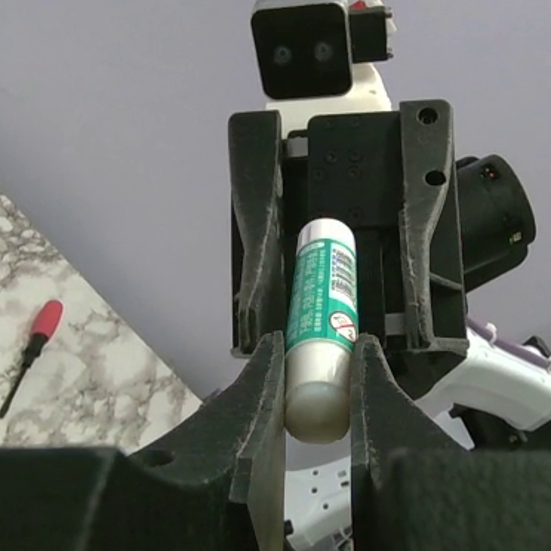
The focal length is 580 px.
TCP to the small white cylinder located at (x=323, y=305) along tool axis	1.2 centimeters
